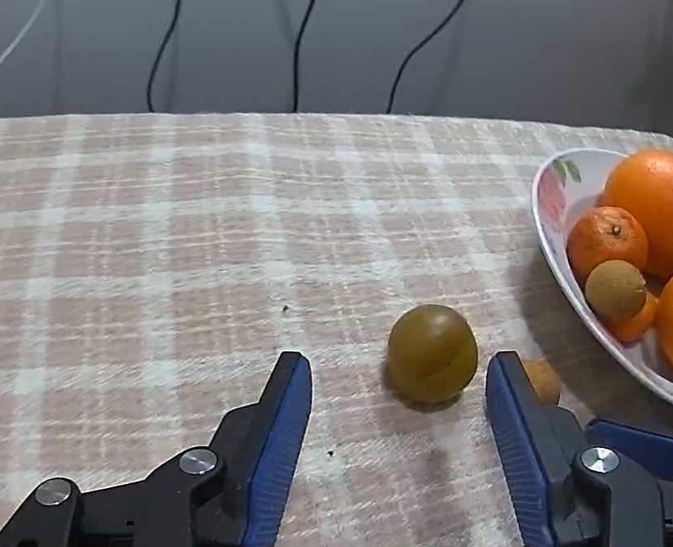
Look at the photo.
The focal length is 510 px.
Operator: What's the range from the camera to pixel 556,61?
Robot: 0.508 m
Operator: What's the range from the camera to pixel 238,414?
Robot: 0.101 m
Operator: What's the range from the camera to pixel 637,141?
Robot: 0.361 m
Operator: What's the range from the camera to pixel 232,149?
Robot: 0.245 m
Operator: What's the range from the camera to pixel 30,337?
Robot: 0.161 m
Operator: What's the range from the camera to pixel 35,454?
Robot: 0.136 m
